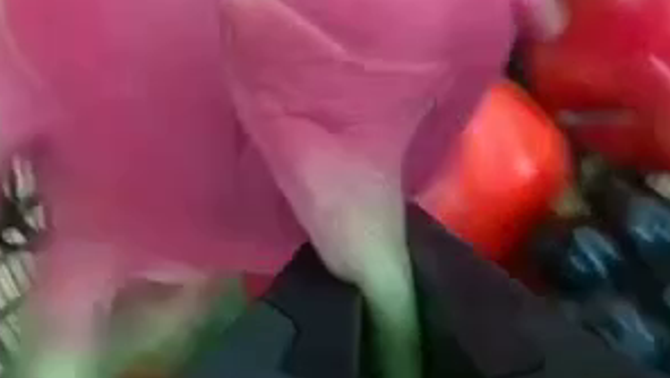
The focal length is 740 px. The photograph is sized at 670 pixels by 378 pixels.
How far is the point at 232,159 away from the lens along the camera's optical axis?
0.321 feet

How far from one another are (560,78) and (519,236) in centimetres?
4.7

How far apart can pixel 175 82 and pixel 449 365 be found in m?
0.048

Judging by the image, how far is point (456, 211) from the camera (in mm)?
203

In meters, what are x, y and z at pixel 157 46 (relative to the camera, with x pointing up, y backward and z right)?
(0.018, -0.092, -0.023)

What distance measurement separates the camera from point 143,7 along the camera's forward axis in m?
0.090

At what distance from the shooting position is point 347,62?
0.295ft

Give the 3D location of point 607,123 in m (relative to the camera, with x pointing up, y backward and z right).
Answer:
(0.019, -0.211, 0.077)

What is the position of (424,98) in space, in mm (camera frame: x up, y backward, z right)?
(12, -96, 12)

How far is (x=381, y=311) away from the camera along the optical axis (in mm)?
87

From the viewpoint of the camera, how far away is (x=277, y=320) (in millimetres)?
70

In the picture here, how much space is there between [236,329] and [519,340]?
25mm

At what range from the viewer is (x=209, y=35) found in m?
0.089

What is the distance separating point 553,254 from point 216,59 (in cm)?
13.3

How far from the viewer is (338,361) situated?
0.209ft

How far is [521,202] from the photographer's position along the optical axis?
20.7cm
